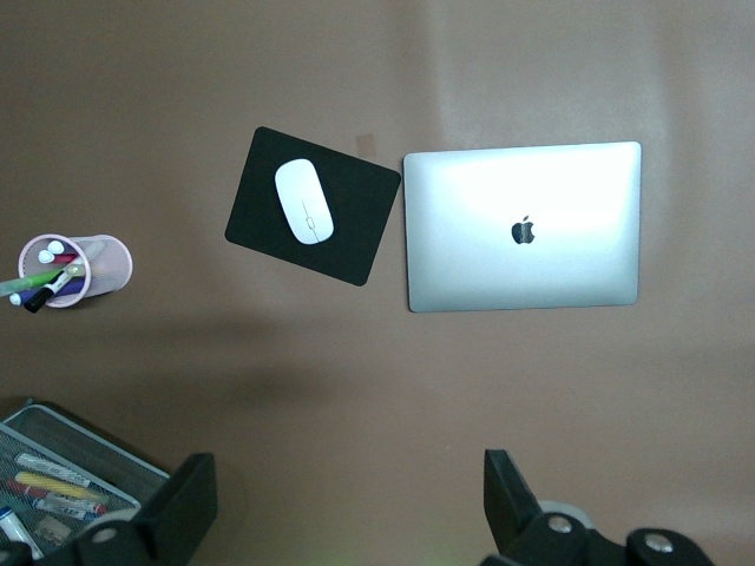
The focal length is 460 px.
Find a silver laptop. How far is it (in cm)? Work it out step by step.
Position in the image: (523, 226)
Edge pixels: (405, 231), (639, 222)
Apparent span = √((639 - 405)² + (231 - 222)²) = 234 px
Actual span ≈ 30.3 cm
Depth = focal length · actual span / apparent span = 460 · 30.3 / 234 = 59.6 cm
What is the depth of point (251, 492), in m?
0.682
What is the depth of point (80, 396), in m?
0.680
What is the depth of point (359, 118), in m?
0.600
